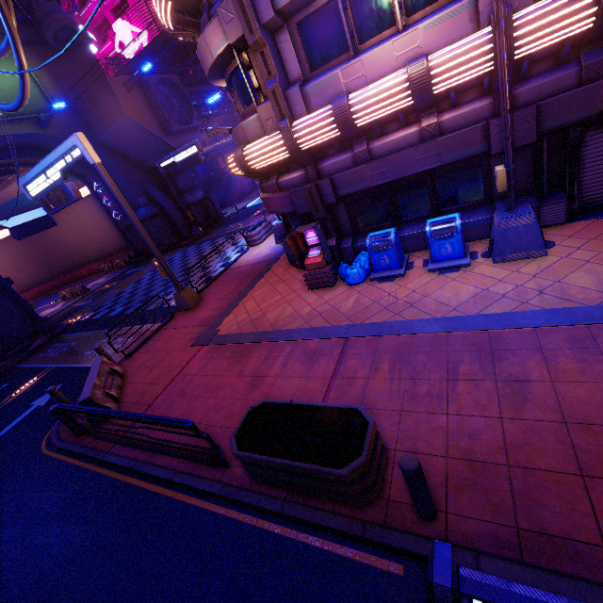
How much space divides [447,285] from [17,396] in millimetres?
17173

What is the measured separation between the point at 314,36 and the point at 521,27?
15.7ft

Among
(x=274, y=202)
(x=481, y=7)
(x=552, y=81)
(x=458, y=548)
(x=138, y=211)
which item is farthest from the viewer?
(x=138, y=211)

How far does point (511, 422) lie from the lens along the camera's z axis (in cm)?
421

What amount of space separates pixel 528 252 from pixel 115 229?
3701cm

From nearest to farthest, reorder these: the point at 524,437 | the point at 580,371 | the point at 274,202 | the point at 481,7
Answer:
the point at 524,437
the point at 580,371
the point at 481,7
the point at 274,202

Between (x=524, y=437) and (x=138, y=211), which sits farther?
(x=138, y=211)

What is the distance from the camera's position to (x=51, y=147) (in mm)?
24922

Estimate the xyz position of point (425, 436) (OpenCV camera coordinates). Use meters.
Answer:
(1.85, 2.02, 4.50)

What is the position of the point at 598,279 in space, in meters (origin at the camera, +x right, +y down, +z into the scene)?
(5.67, -0.42, 5.75)

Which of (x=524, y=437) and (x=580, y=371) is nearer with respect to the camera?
(x=524, y=437)

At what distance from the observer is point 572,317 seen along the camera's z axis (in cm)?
525

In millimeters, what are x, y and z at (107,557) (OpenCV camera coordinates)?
(-3239, 4279, 5043)

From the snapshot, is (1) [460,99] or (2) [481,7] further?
(1) [460,99]

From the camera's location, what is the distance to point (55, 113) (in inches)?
930

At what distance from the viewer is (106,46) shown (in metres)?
47.8

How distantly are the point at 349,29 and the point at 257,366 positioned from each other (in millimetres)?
8632

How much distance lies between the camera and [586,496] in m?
3.28

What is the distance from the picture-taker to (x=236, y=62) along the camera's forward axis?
348 inches

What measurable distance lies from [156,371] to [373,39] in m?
10.9

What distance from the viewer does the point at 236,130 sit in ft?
32.5

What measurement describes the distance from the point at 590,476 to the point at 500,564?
145 centimetres

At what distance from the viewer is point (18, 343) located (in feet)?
65.4
